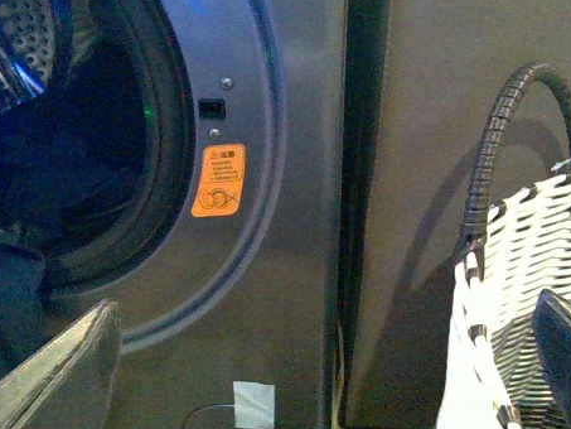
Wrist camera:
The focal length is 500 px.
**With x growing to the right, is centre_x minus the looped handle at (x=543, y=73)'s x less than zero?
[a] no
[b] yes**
b

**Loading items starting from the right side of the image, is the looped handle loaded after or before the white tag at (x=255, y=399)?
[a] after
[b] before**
b

